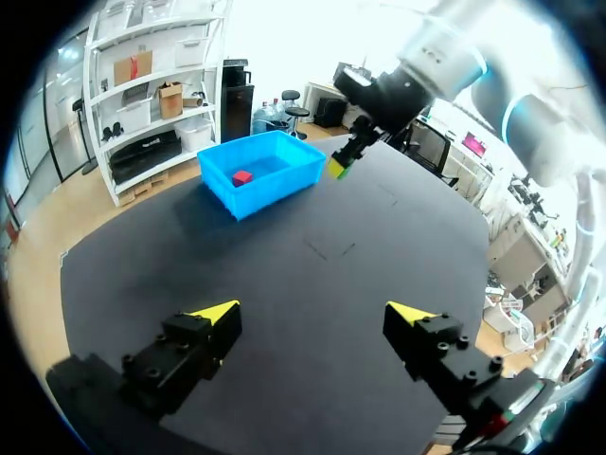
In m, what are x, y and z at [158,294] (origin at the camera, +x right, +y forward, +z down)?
(-0.220, 0.213, 0.090)

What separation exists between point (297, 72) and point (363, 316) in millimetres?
2784

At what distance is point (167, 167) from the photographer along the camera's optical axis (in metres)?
1.325

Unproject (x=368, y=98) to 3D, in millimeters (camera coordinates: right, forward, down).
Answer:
(67, 191, -158)

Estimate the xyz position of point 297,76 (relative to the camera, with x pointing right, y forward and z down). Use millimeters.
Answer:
(-186, 2017, -2026)

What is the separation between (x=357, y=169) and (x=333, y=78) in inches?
108.42

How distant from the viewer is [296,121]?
223.6 cm

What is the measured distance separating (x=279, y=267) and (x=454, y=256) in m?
0.402

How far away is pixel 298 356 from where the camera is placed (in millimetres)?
206

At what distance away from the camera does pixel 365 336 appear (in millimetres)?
241

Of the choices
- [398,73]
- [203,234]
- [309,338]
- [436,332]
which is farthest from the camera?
[203,234]

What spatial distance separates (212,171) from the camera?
0.305 m

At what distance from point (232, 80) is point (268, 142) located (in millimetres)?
1730

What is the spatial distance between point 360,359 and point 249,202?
295 mm

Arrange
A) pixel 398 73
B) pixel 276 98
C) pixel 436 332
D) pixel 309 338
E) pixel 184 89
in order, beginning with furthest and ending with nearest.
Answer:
pixel 276 98 → pixel 184 89 → pixel 309 338 → pixel 398 73 → pixel 436 332

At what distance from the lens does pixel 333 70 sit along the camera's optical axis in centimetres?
227.2

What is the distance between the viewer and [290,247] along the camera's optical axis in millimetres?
316

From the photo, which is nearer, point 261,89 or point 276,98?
point 261,89

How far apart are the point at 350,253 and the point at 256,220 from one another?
0.174 metres

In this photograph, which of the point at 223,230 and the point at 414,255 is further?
the point at 414,255

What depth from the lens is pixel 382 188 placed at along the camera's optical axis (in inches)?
19.95

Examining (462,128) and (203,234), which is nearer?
(203,234)

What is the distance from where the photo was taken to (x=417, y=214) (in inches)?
18.23
